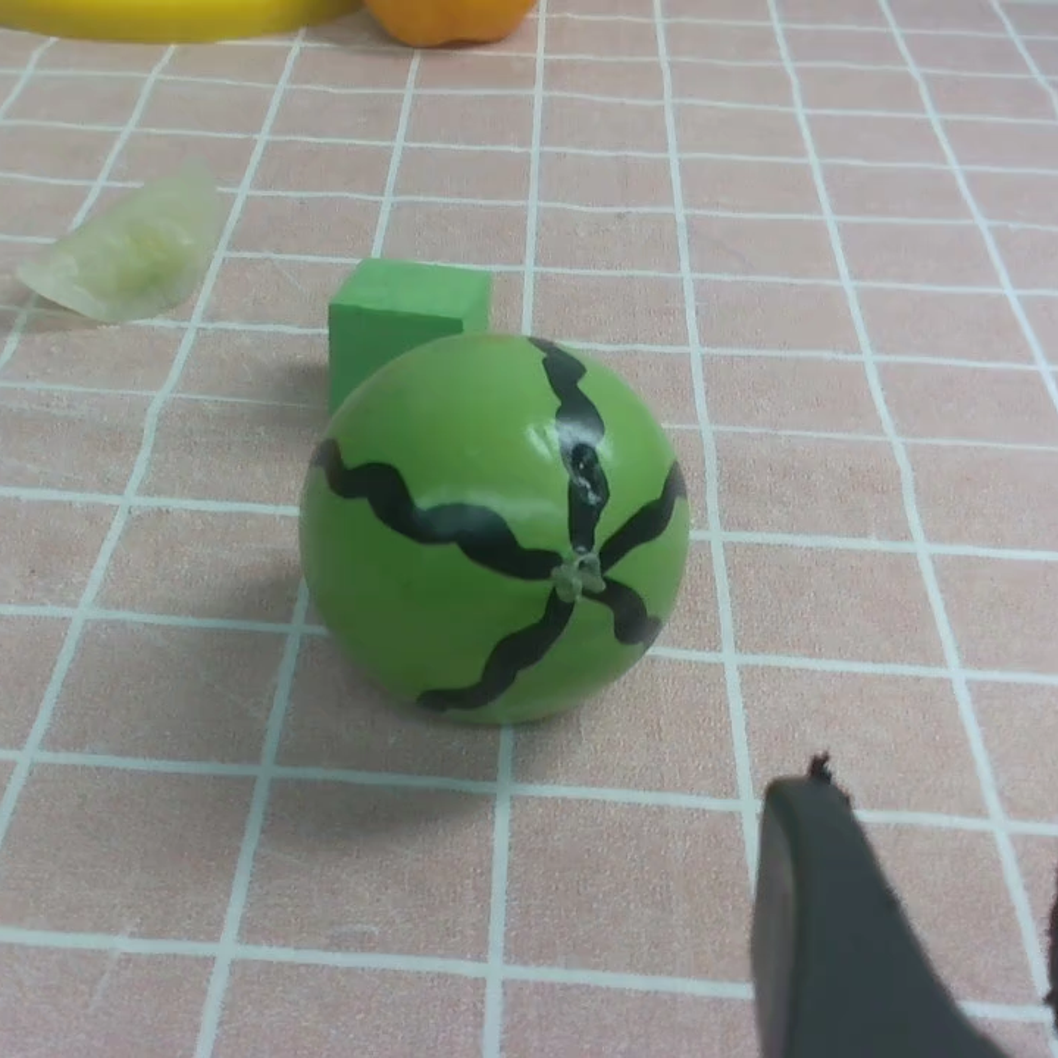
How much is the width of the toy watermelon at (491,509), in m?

Somewhere near 0.071 m.

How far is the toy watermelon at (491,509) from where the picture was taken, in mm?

About 223 mm from the camera.

